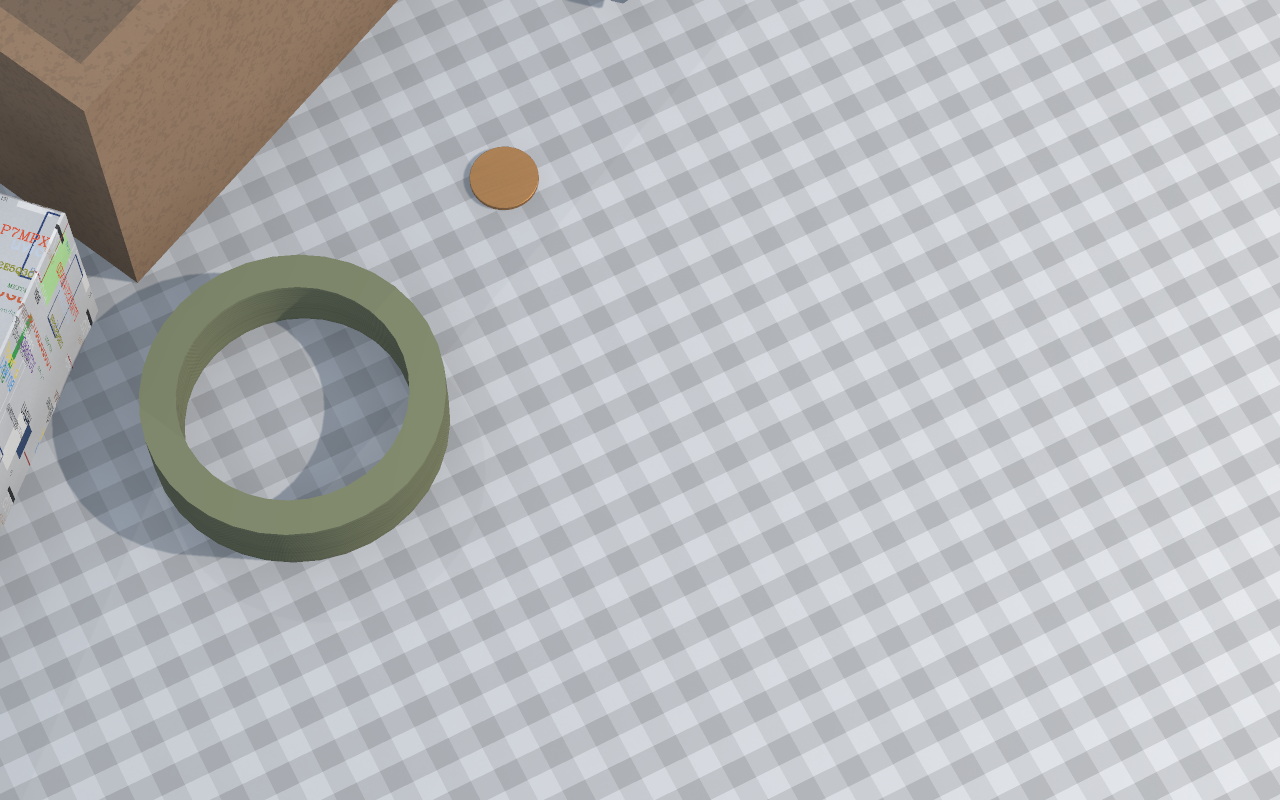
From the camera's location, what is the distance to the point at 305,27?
118.9 cm

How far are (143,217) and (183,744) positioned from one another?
0.175m

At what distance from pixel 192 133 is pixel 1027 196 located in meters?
0.282

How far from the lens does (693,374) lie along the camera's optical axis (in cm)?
118.2

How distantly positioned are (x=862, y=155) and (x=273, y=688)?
0.894 feet

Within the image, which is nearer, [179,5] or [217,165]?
[179,5]

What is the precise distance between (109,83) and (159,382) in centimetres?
11.2

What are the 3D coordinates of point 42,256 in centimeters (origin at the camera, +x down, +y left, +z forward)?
(-4.5, 18.8, 112.0)

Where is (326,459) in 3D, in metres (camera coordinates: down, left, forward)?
(0.020, 0.103, 1.170)

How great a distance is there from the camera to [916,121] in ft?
4.004

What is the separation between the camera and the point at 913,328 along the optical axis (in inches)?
46.79

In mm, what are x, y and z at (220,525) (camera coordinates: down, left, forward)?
(40, 135, 1140)

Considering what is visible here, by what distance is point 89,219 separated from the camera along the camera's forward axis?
117.6 cm

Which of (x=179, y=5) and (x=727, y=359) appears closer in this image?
(x=179, y=5)

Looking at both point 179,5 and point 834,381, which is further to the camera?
point 834,381

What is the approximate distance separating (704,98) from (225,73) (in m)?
0.171

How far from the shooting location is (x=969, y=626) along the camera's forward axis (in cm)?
114.5

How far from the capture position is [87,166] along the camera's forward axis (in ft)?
3.710

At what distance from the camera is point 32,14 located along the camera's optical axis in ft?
4.058

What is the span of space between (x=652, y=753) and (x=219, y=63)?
262 millimetres

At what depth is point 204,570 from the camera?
1.155m
